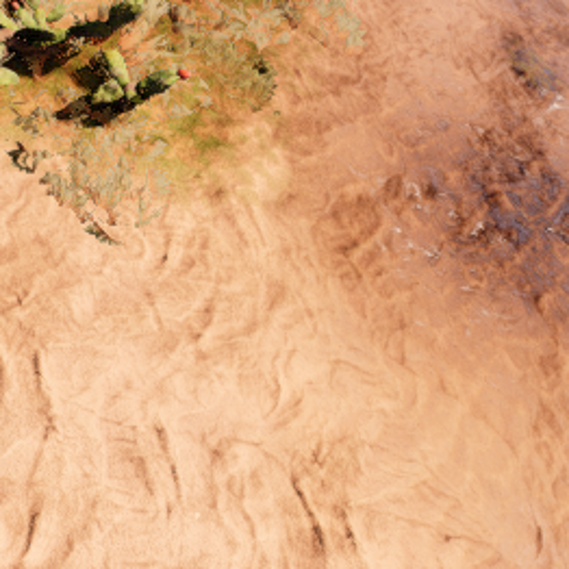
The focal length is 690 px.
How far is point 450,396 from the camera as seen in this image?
12.0 ft

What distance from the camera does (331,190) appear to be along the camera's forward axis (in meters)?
4.11

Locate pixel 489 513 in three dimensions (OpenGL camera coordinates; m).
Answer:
(0.90, -1.02, -3.38)

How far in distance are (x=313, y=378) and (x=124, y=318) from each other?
0.92 metres

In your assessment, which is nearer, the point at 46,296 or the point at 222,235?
the point at 46,296

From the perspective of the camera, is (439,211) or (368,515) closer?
(368,515)

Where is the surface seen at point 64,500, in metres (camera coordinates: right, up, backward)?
(-0.78, -0.75, -2.42)

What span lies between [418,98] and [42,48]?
2907mm

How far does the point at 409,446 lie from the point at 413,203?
1.68 meters

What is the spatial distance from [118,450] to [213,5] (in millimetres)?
3045

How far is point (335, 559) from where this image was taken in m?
2.86

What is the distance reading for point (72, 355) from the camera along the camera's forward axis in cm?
273

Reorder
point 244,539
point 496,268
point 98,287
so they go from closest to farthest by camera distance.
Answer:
point 244,539
point 98,287
point 496,268

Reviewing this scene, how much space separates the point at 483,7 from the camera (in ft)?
22.4

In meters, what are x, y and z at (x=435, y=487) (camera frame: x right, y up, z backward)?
(0.65, -0.90, -3.32)

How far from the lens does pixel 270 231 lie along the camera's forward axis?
3678 mm

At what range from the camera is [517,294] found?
4.46 meters

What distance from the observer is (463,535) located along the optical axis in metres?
3.23

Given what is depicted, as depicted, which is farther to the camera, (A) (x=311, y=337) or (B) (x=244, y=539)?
(A) (x=311, y=337)

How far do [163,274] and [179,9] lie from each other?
2.02 m

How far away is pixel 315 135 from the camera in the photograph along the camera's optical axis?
4358mm

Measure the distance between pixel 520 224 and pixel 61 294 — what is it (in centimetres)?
330

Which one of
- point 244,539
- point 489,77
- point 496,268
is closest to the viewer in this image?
point 244,539
